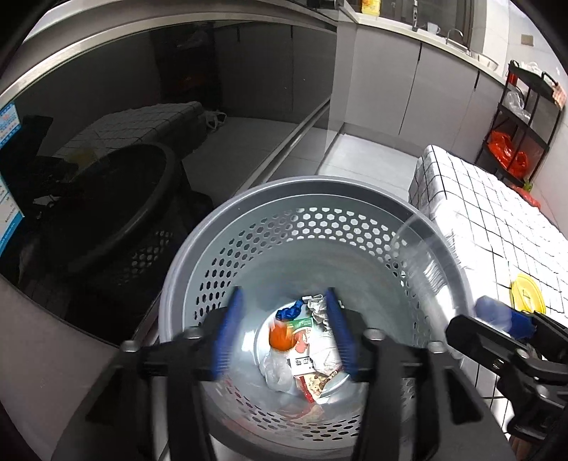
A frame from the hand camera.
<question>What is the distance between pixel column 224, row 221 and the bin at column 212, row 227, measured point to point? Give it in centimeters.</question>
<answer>around 1.4 cm</answer>
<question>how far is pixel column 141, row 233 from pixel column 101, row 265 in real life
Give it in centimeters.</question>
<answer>around 5.3 cm</answer>
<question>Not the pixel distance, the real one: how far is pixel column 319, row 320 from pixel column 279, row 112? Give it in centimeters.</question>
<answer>around 38.4 cm</answer>
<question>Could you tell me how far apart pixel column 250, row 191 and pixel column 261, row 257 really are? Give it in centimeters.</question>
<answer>around 9.6 cm</answer>
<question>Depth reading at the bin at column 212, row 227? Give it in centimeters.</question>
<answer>around 19.5 cm</answer>
